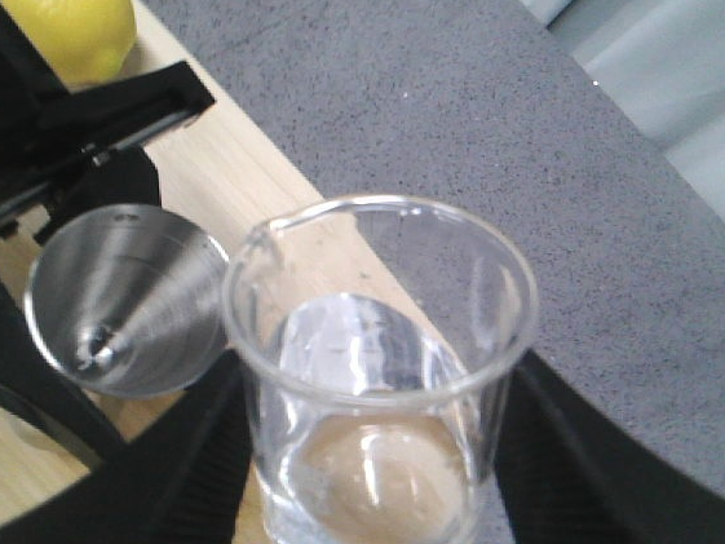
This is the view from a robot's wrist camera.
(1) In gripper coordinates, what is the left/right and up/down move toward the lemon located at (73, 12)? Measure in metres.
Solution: Left by 0.125 m and up by 0.059 m.
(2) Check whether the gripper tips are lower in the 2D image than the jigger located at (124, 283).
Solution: Yes.
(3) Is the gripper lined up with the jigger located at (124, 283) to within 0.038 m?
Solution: No.
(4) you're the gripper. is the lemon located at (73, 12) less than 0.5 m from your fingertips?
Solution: Yes.
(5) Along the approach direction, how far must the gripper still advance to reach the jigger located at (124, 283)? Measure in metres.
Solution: 0.046 m.
